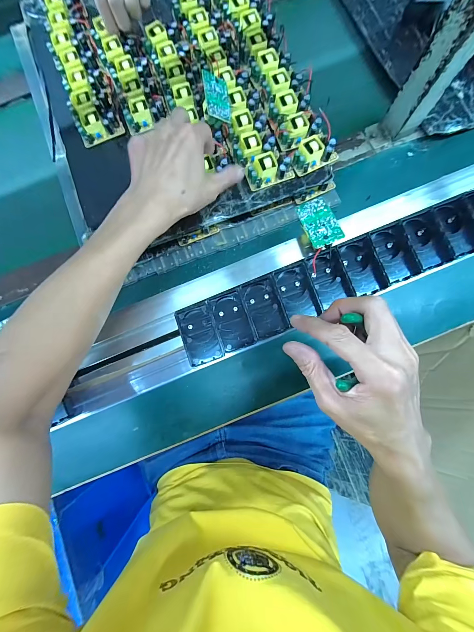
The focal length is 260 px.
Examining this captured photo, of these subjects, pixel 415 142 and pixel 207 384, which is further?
pixel 415 142

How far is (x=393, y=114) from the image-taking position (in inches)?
15.58

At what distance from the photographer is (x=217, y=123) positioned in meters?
0.356

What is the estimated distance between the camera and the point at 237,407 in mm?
375

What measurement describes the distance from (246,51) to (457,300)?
1.585ft

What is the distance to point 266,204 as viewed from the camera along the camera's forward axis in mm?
365

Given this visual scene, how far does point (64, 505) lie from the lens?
40.4 centimetres

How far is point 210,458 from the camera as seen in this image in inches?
18.56

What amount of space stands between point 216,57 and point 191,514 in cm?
64.6

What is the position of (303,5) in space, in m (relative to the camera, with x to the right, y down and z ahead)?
(0.119, -0.558, 0.480)

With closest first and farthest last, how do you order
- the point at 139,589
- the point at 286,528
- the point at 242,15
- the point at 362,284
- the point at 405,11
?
the point at 139,589
the point at 362,284
the point at 286,528
the point at 242,15
the point at 405,11

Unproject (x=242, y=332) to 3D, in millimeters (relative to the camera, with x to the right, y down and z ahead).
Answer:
(6, 23, 330)

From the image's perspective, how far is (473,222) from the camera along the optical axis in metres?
0.323

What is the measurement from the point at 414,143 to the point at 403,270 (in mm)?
248

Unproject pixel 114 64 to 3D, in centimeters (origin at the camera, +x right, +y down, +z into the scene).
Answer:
(-18.0, -36.9, 38.5)

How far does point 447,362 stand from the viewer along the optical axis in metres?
0.465

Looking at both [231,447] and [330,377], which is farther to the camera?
[231,447]

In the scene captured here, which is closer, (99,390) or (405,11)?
(99,390)

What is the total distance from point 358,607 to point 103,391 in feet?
1.159

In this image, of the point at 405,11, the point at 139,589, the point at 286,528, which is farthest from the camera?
the point at 405,11

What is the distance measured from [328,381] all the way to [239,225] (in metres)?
0.269

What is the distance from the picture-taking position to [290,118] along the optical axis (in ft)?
1.173

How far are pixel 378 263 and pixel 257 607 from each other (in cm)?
35.5
